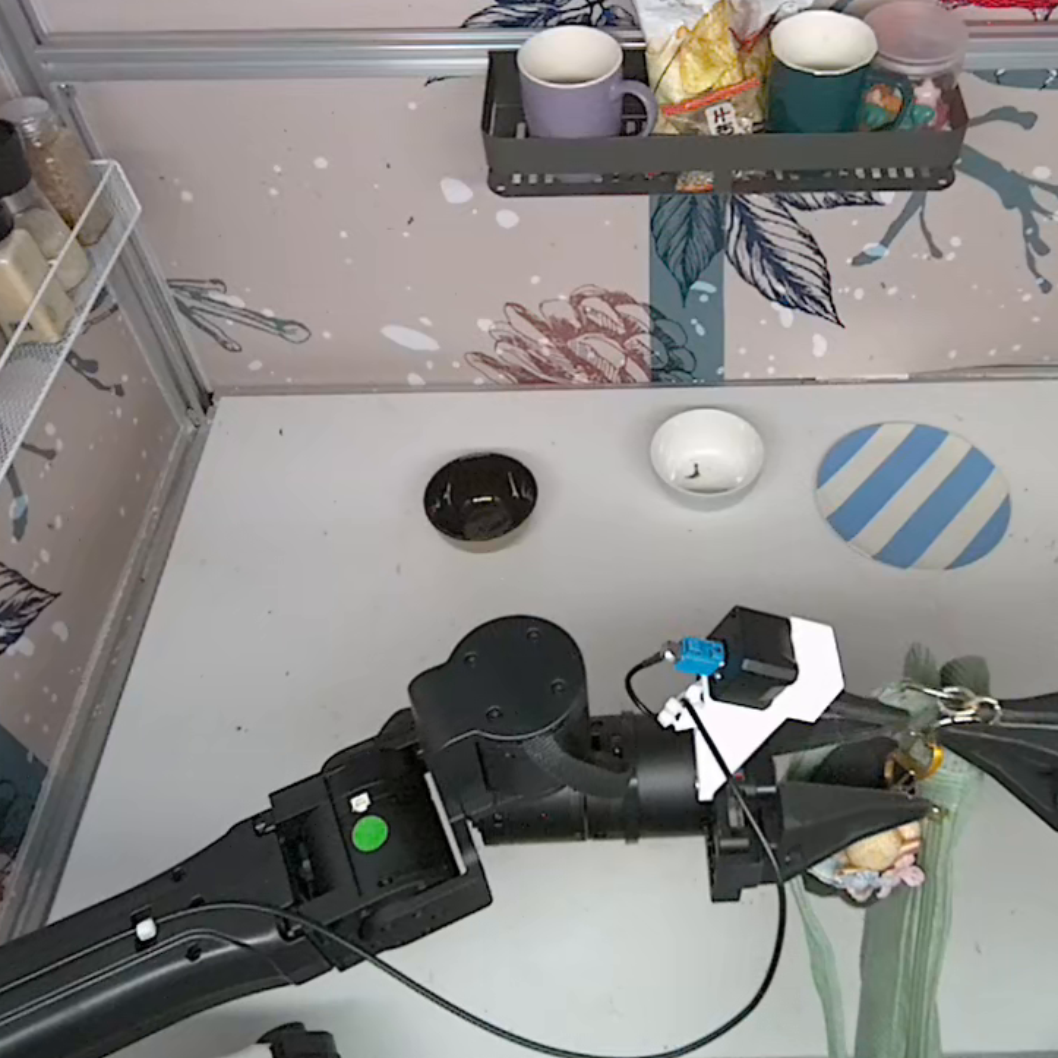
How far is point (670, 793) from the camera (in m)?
0.472
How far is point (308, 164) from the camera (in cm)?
106.9
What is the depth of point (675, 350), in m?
1.258
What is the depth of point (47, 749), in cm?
99.1
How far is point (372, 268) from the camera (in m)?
1.155
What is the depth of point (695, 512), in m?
1.093
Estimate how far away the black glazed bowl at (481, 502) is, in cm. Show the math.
True size ≈ 11.5 cm
Endpoints: (423, 502), (539, 502)
Size in the image = 539 - 423 = 116 px
Focal length ≈ 1060 px
Depth = focal length × true size / size in the image = 1060 × 11.5 / 116 = 105.1 cm
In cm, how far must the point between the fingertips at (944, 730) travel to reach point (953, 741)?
0.6
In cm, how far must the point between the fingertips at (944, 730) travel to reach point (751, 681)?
12.6
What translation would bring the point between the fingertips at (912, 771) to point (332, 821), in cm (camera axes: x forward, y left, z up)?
-4.5, 26.2, -0.9
